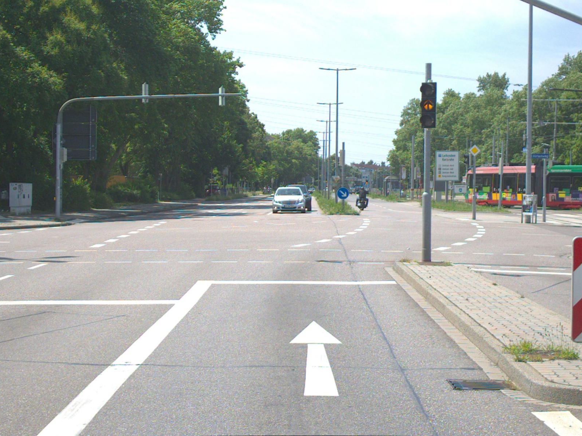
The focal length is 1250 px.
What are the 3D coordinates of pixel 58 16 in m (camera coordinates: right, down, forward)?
(-10.66, -9.19, 57.15)

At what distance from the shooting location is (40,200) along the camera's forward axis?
192 feet

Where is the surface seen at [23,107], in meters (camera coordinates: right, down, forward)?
(-11.70, -4.83, 54.65)

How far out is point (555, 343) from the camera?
1102 centimetres

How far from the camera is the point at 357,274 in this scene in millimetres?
20899

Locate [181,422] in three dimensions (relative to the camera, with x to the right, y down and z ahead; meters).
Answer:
(-0.71, 1.31, 8.06)

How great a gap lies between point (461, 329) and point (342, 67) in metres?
64.6

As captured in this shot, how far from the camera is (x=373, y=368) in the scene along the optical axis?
34.0ft

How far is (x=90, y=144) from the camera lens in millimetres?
63404

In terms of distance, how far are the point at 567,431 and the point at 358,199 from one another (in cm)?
5775

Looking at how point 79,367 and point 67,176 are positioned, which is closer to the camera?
point 79,367

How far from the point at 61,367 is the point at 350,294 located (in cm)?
749

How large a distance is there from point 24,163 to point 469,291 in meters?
45.5

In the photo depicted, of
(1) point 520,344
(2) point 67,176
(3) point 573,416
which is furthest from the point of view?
(2) point 67,176

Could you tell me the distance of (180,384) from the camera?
9441 mm

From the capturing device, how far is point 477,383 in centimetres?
968

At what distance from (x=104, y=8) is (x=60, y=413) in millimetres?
52971

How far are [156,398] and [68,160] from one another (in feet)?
195

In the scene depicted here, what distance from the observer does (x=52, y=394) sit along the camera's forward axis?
9.10 metres

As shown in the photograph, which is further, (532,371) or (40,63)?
(40,63)

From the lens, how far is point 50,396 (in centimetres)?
894

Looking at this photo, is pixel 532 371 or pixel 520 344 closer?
pixel 532 371

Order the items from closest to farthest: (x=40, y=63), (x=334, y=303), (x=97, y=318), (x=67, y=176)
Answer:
1. (x=97, y=318)
2. (x=334, y=303)
3. (x=40, y=63)
4. (x=67, y=176)
